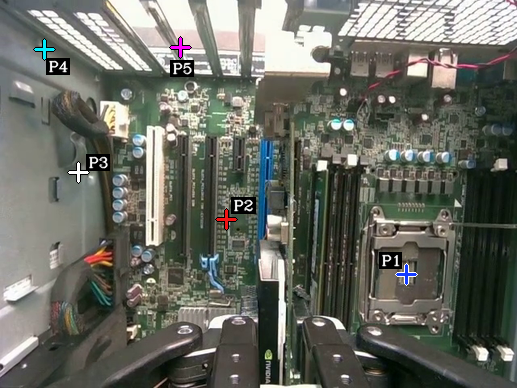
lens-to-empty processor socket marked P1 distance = 252 mm.
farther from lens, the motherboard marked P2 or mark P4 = The motherboard marked P2.
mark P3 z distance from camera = 206 mm.
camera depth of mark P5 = 181 mm.
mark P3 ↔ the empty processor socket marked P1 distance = 252 mm.
